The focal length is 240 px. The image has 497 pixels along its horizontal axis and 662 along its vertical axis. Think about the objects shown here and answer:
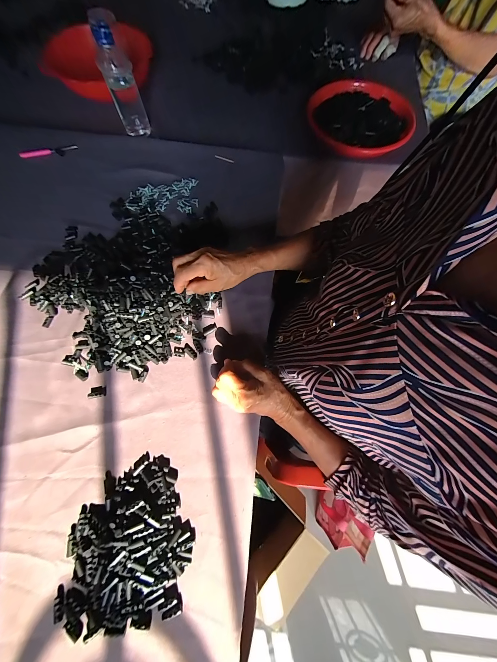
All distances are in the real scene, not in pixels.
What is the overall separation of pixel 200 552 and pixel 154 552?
58 mm

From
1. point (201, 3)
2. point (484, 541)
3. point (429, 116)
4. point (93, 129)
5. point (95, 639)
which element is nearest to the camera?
point (484, 541)

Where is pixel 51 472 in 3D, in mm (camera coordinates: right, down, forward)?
(-283, 203, 339)

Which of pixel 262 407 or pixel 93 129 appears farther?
pixel 93 129

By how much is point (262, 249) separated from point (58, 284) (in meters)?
0.369

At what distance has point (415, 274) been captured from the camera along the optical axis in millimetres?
183

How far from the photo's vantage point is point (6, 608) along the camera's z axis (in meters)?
0.292

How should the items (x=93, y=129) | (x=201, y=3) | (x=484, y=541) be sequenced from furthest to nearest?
(x=201, y=3) → (x=93, y=129) → (x=484, y=541)

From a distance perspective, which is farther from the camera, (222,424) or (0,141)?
(0,141)

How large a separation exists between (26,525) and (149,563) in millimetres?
180

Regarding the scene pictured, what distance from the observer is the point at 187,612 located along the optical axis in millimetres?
296

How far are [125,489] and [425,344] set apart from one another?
39.3cm

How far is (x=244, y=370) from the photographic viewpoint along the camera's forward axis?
34.4cm

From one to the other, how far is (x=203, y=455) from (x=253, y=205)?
48.3cm

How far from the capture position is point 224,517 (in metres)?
0.329

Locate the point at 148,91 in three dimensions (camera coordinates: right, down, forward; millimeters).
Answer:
(-236, -566, 557)

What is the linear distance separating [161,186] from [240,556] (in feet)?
2.182

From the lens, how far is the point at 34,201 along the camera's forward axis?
1.702 ft

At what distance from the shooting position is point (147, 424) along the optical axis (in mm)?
362

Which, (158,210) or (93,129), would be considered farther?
(93,129)

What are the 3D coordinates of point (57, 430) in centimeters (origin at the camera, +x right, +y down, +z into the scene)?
(-28.5, 14.9, 35.3)

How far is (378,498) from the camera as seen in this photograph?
28.8cm

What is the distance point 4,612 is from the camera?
0.290m
